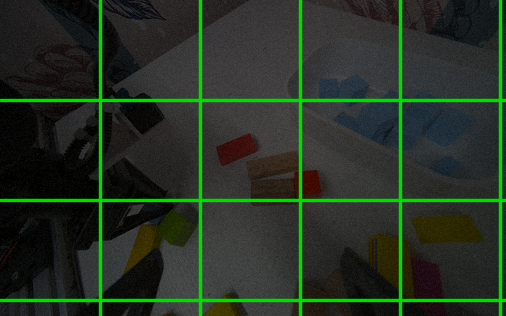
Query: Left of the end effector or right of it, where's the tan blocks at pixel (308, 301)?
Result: right
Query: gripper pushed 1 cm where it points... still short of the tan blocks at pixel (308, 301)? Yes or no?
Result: yes
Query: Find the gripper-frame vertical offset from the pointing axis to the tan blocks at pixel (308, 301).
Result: 10.0 cm down
